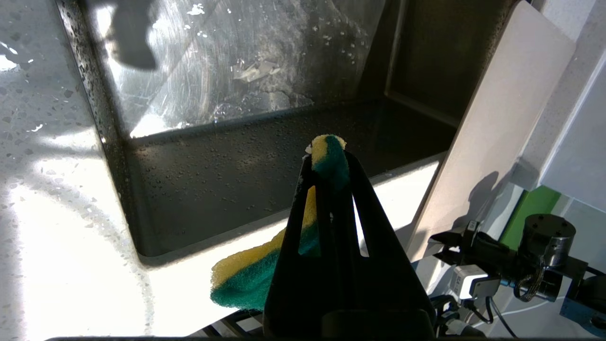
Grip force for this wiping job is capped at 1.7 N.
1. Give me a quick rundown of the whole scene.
A wrist camera looks down on a metal sink basin and a wet, sunlit counter, with a yellow and green sponge in the gripper. A pale board or panel runs along the right side of the basin. Another piece of black robotic hardware with cables is visible at the lower right.
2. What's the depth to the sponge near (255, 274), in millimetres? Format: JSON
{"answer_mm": 125}
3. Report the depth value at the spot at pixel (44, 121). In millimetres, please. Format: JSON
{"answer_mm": 163}
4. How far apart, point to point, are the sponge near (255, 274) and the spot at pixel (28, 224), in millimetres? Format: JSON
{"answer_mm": 154}
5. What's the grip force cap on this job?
The grip force is capped at 1.7 N.
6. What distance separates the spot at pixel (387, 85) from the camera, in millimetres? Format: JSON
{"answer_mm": 606}
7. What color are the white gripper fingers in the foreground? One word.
Black
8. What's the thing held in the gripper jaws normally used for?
Scrubbing and wiping surfaces clean
